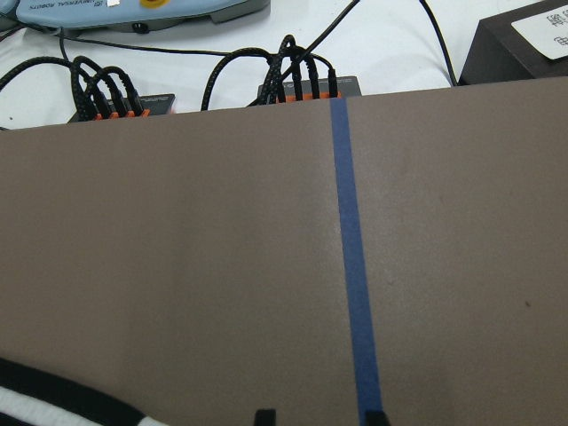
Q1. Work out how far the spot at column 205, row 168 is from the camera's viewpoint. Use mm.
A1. 243

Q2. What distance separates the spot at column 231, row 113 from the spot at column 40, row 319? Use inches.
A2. 6.2

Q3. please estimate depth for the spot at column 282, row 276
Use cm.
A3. 20.5

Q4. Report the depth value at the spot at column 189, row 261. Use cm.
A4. 21.4

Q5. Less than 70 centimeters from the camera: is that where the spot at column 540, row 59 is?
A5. Yes.

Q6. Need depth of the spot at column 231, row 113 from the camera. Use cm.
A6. 26.3

